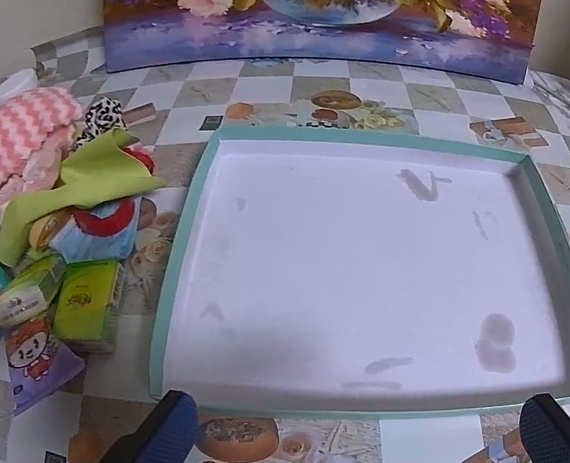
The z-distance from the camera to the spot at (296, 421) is 21 cm.
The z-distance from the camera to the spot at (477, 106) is 41 cm.
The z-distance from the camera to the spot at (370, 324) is 24 cm.
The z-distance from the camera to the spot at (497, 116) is 39 cm.
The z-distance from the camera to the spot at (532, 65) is 50 cm.
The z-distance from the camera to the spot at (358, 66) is 46 cm.
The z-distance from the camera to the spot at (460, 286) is 26 cm.
